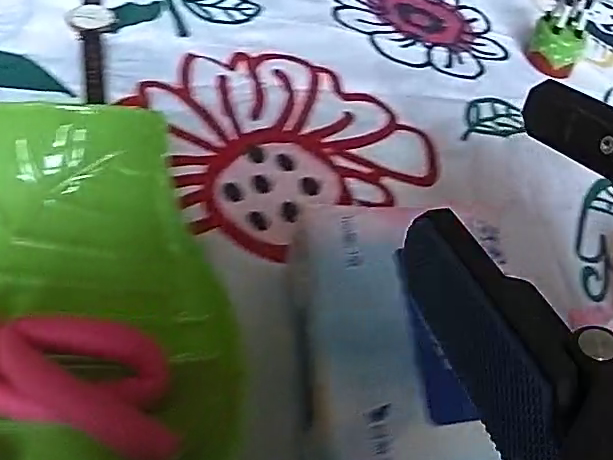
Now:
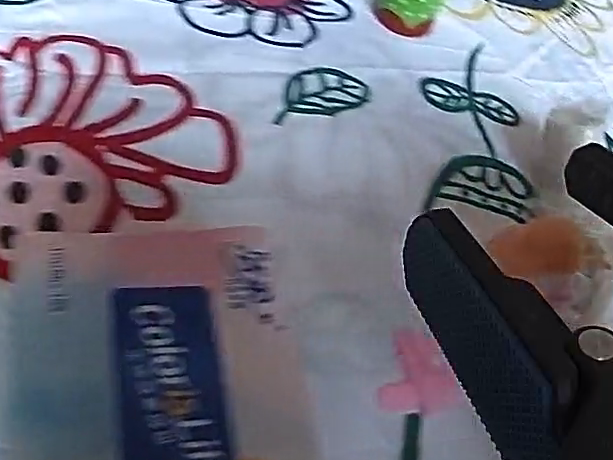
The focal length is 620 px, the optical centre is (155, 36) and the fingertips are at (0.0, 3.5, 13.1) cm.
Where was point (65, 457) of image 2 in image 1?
[376, 383]
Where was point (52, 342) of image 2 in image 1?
[354, 290]
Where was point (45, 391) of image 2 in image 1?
[354, 329]
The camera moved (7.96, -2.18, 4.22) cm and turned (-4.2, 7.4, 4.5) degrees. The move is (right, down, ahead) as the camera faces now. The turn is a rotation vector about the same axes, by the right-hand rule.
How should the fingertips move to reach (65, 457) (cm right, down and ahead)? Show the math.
Same point in image 1: (376, 383)
Lens distortion: too large to triangulate
Depth: about 13.7 cm
Right of the camera: about -2.4 cm
Down from the camera: about 11.3 cm
From the fingertips = (right, down, depth) - fingertips = (-2.4, 11.3, 13.7) - (0.0, 3.5, 13.1) = (-2.4, 7.8, 0.6) cm
Between the fingers? no
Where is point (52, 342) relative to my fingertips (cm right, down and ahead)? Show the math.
Same point in image 1: (354, 290)
Lens distortion: too large to triangulate
Depth: about 16.6 cm
Right of the camera: about -3.1 cm
Down from the camera: about 9.1 cm
From the fingertips = (right, down, depth) - fingertips = (-3.1, 9.1, 16.6) - (0.0, 3.5, 13.1) = (-3.1, 5.6, 3.5) cm
Between the fingers? no
